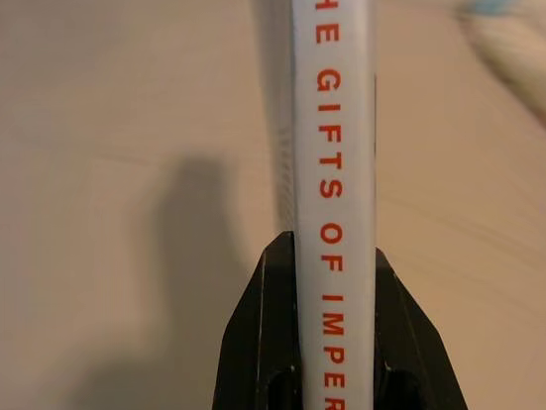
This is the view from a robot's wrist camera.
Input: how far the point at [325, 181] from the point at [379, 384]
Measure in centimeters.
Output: From the point at [325, 181] to the point at [379, 384] it is 3.5 centimeters.
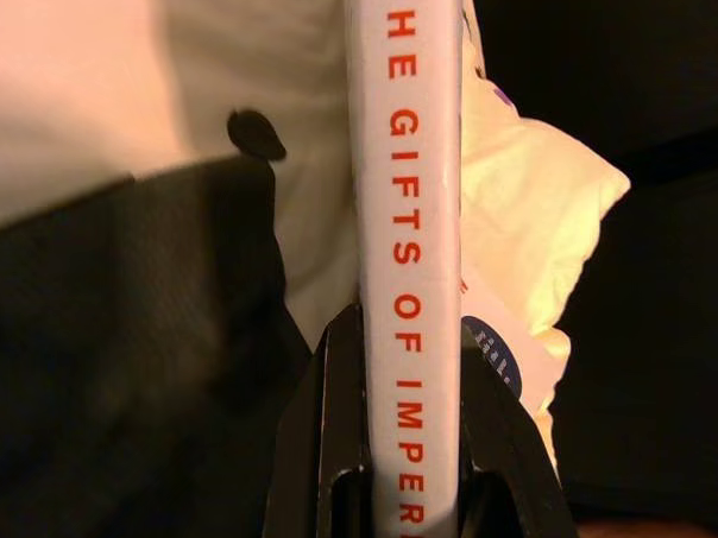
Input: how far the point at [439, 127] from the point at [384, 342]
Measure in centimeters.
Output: From the point at [439, 127] to the point at [384, 342] it is 2.8 centimeters.
